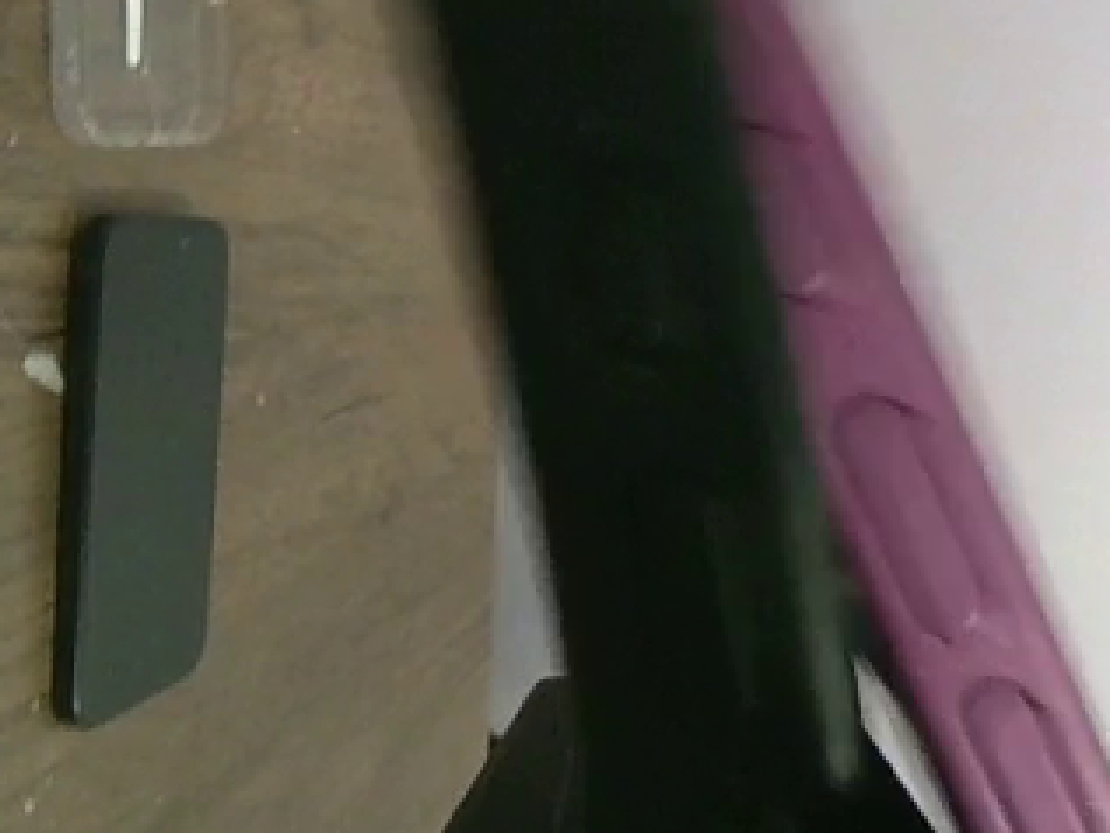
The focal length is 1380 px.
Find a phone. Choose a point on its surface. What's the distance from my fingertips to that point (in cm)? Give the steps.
Where the fingertips would meet: pixel (684, 753), depth ≈ 9.5 cm
Phone: pixel (145, 344), depth ≈ 40.6 cm
Ahead = object depth - fingertip depth = 40.6 - 9.5 = 31.1 cm
Right of the fingertips ≈ -15.8 cm
Down from the fingertips ≈ -0.8 cm
Total distance = √(ahead² + right² + down²) = √(31.1² + (-15.8)² + (-0.8)²) = 34.9 cm
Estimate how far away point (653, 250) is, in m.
0.064
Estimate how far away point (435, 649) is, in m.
0.693
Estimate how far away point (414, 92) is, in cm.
63.3
